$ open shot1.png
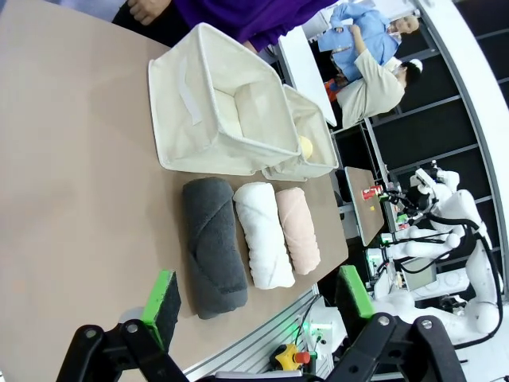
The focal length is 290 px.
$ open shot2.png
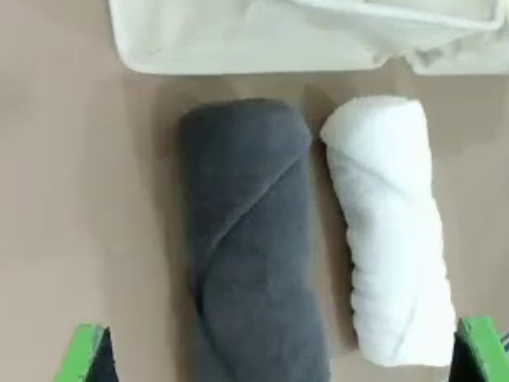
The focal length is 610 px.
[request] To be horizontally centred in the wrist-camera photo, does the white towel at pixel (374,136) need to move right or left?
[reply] left
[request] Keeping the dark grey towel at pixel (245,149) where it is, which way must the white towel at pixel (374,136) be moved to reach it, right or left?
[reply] left
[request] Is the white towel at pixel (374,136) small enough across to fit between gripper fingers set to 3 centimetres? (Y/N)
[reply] N
